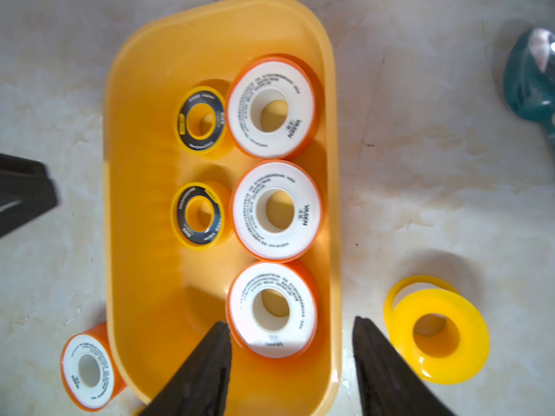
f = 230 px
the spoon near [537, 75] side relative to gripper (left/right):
right
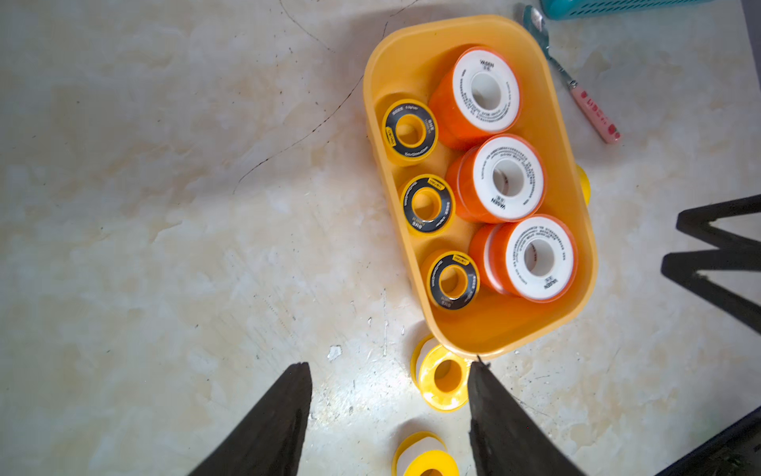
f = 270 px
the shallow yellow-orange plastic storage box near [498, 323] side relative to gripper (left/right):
right
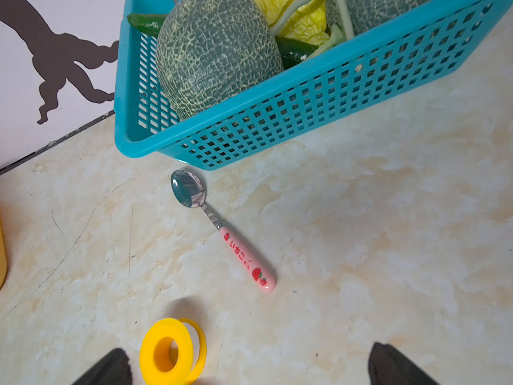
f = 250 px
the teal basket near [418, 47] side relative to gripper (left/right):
right
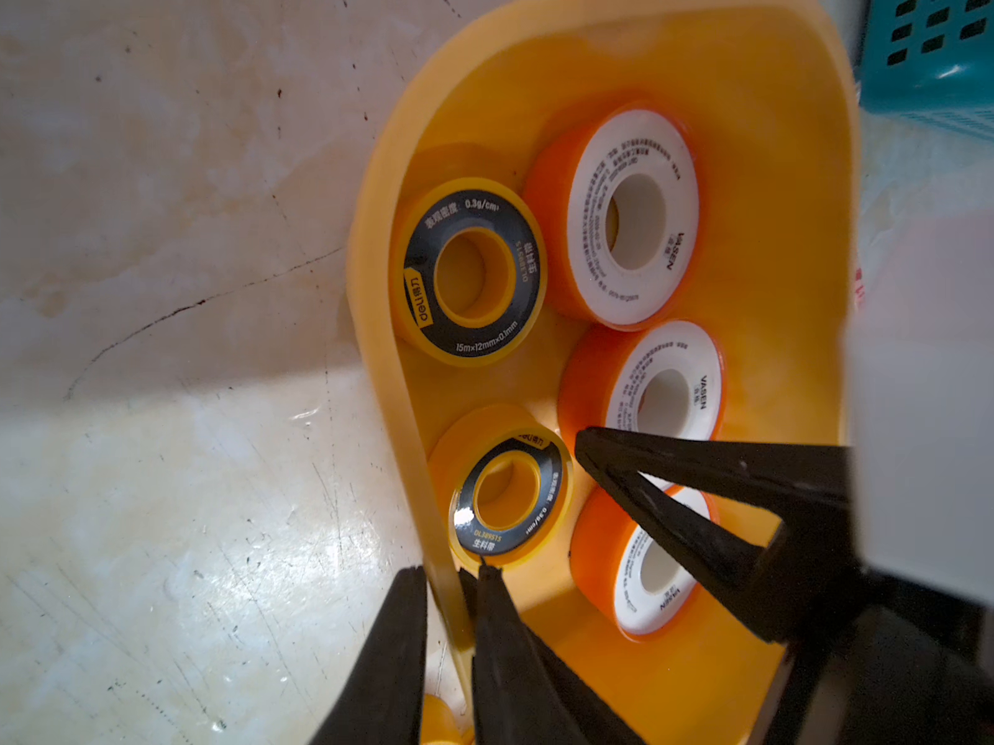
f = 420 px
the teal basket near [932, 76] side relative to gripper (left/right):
right
